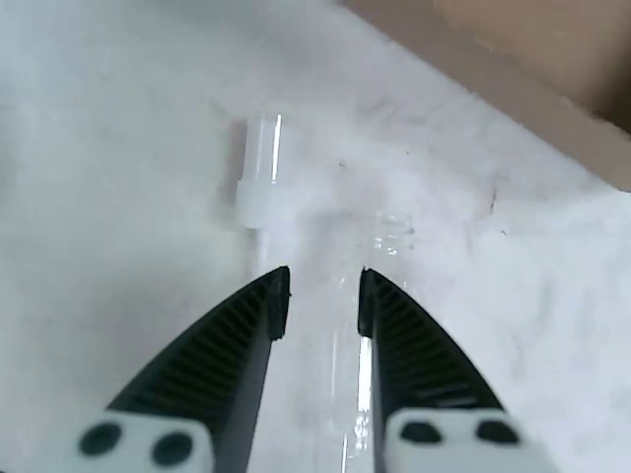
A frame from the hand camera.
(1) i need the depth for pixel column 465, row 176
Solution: Around 6.7 inches
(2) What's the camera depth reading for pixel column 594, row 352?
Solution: Around 6.9 inches
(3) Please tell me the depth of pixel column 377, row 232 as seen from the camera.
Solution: Around 6.9 inches
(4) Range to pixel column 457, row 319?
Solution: Around 7.0 inches
